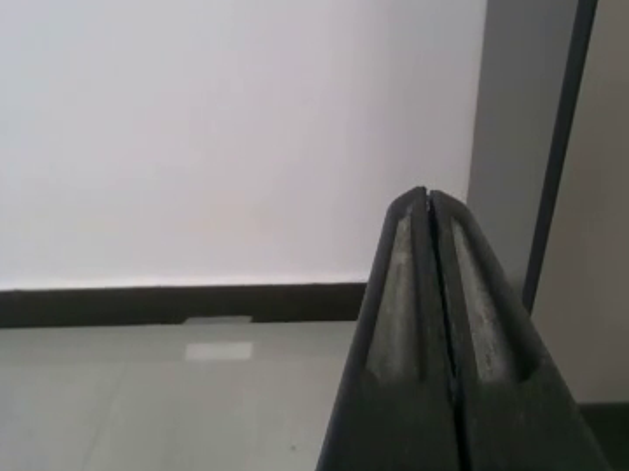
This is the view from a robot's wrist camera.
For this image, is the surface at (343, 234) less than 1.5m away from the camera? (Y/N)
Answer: Y.
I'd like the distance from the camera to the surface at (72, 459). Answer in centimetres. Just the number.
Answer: 56.7
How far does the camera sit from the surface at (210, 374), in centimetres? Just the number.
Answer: 63.6
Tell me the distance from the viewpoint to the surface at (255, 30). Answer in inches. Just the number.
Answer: 19.6
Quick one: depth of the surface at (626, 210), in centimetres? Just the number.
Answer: 32.8
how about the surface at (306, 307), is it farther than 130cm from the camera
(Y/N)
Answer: N.
